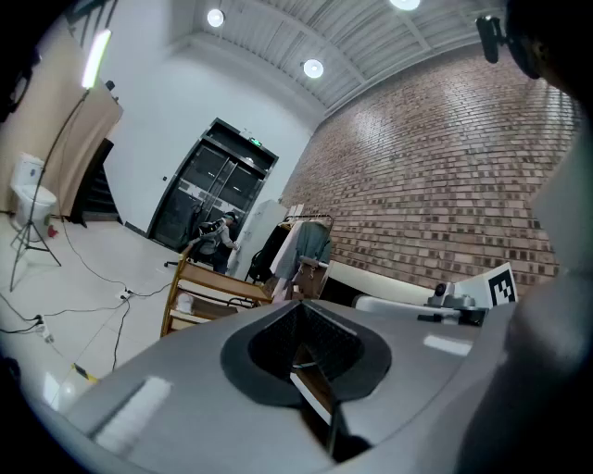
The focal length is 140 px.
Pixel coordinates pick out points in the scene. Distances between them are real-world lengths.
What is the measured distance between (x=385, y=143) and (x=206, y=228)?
2823 millimetres

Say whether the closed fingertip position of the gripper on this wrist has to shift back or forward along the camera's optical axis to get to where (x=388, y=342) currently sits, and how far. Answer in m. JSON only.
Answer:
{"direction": "back", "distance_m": 0.062}

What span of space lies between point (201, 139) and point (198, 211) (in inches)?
82.59

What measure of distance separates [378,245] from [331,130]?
10.552ft

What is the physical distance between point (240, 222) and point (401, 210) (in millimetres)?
3312

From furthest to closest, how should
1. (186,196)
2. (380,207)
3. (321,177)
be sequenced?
1. (186,196)
2. (321,177)
3. (380,207)

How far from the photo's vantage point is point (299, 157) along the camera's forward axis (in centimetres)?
389.4

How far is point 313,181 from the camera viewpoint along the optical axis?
7.980ft

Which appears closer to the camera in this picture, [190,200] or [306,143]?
[190,200]

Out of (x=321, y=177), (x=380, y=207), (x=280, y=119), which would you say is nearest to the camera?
(x=380, y=207)

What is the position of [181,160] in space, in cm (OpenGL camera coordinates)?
(-263.4, 165.2, -240.9)

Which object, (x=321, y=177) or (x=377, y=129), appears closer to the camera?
(x=377, y=129)

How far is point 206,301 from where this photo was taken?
0.933 metres

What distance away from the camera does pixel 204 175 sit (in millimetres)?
2865

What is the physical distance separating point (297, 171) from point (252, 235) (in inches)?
79.66

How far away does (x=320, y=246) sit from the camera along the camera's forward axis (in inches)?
50.62

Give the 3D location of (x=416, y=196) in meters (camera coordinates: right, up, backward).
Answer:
(0.932, 0.290, -0.889)

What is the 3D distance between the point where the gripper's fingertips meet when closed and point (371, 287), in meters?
0.460

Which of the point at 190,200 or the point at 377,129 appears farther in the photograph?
the point at 190,200

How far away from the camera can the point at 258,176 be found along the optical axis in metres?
3.522

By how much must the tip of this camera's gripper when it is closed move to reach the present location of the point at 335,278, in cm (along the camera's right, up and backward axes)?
(16.4, -14.9, -49.4)

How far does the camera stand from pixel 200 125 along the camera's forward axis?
97.13 inches

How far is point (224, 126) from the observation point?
2744 millimetres

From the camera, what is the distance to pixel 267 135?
3.340 meters

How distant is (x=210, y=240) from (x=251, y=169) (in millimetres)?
2242

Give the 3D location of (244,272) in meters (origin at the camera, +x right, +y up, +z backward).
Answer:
(-0.981, -0.718, -2.420)

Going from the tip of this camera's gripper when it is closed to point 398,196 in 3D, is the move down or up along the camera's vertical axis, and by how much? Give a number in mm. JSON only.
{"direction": "up", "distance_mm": 368}
